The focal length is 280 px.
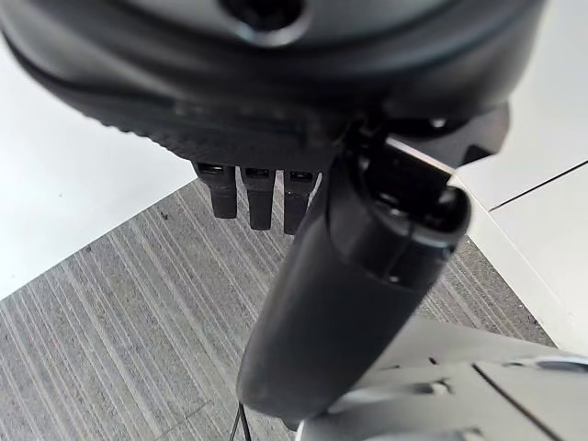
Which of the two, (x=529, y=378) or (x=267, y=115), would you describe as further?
(x=529, y=378)

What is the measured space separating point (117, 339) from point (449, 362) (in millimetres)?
696

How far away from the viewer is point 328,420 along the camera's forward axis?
8.7cm

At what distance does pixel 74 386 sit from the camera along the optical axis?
58.0 cm

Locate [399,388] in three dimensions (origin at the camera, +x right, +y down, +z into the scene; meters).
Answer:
(0.030, 0.050, 0.090)

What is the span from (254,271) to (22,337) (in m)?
0.513

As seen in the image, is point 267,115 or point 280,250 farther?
point 280,250

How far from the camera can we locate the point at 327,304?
6.2cm

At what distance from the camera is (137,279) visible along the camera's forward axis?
0.623 metres

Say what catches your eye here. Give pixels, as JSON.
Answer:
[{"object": "floor", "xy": [102, 349]}]

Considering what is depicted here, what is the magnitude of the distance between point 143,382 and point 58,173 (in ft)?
1.419

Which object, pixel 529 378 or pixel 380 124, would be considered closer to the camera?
pixel 380 124

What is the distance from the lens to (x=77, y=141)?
1.343 feet

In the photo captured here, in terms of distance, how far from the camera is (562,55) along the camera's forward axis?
281 mm

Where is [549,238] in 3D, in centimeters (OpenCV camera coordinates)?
(38.6, 1.2, 44.2)

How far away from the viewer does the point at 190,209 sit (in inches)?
25.74

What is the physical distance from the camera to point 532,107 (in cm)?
34.2

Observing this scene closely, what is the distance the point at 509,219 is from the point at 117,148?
0.679 meters
